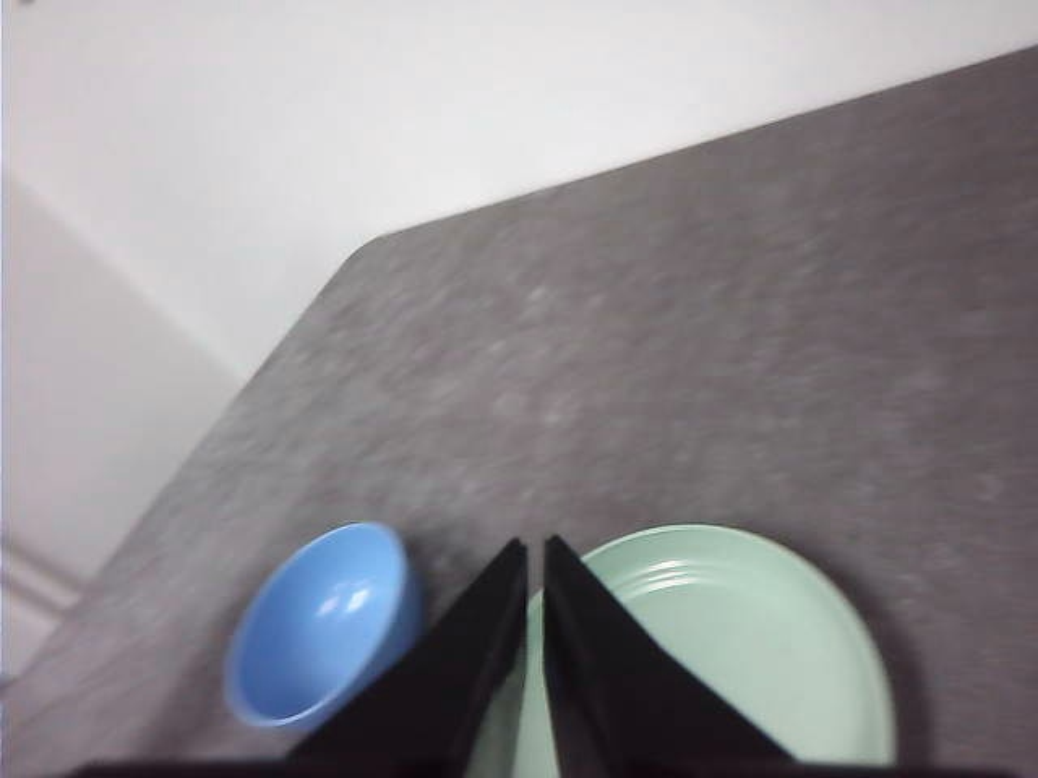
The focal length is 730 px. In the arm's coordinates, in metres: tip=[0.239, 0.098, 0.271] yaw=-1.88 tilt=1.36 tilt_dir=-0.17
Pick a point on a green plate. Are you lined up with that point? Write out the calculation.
Green plate: at (745, 647)
Going straight down, the gripper lands: below the image
Gap right in the image ≈ -0.026 m
Gap up in the image ≈ 0.132 m
Image right, in the arm's axes = (cos(yaw), sin(yaw)) = (cos(-1.88), sin(-1.88)) = (-0.304, -0.953)
Image up, in the arm's axes = (-sin(yaw), cos(yaw)) = (0.953, -0.304)
Move = gap right × image right + gap up × image up = -0.026 × (-0.304, -0.953) + 0.132 × (0.953, -0.304) = (0.134, -0.015) m
Goal = tip + move = (0.239, 0.098) + (0.134, -0.015) = (0.373, 0.083) m
Distance to move = √(0.134² + (-0.015)²) = 0.135 m
Lined up (within 0.02 m)? 0.135 ≥ 0.02, so no
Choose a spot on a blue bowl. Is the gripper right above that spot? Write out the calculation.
Blue bowl: at (320, 624)
Going straight down, the gripper lands: below the image
Gap right in the image ≈ -0.310 m
Gap up in the image ≈ 0.241 m
Image right, in the arm's axes = (cos(yaw), sin(yaw)) = (cos(-1.88), sin(-1.88)) = (-0.304, -0.953)
Image up, in the arm's axes = (-sin(yaw), cos(yaw)) = (0.953, -0.304)
Move = gap right × image right + gap up × image up = -0.310 × (-0.304, -0.953) + 0.241 × (0.953, -0.304) = (0.324, 0.222) m
Goal = tip + move = (0.239, 0.098) + (0.324, 0.222) = (0.563, 0.320) m
Distance to move = √(0.324² + 0.222²) = 0.393 m
Lined up (within 0.02 m)? 0.393 ≥ 0.02, so no
